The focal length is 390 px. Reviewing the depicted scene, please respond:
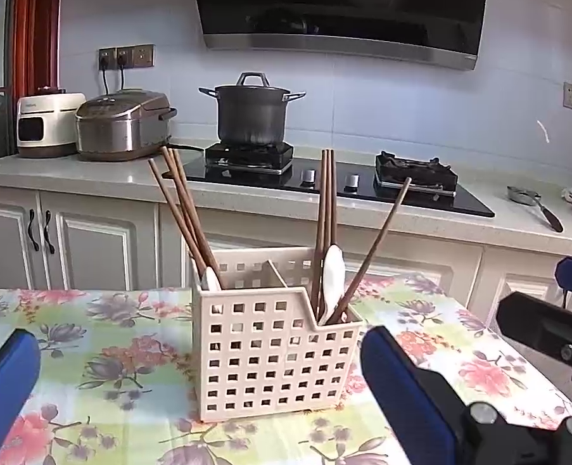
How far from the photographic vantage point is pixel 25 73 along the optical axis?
1290mm

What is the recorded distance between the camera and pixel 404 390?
9.4 centimetres

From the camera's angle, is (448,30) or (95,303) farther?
(448,30)

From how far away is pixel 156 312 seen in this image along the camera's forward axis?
1.676 ft

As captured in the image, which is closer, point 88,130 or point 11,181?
point 11,181

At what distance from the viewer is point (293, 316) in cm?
31.3

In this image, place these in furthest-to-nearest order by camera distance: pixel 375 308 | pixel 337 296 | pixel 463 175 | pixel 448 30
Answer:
pixel 463 175
pixel 448 30
pixel 375 308
pixel 337 296

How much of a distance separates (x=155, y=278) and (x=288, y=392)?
67.7cm

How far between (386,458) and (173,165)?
0.34m

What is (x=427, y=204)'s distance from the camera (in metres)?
0.85

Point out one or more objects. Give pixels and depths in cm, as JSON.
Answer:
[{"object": "rice cooker", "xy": [123, 127], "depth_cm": 105.2}, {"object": "pot", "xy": [253, 111], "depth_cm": 98.0}, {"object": "kitchen counter", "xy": [76, 171], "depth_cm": 94.5}, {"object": "cream perforated utensil caddy", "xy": [269, 355], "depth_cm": 32.1}, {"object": "white spoon", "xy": [332, 275], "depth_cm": 35.9}]

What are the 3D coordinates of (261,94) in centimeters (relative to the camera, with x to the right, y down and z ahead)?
(-5.4, -35.4, 96.6)

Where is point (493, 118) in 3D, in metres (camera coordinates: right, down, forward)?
(0.756, -0.382, 1.206)

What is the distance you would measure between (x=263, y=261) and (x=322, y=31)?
0.99m

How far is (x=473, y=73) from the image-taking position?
1168 mm

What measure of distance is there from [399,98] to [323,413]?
3.718 feet

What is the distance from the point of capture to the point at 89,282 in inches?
38.65

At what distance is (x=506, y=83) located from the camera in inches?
45.47
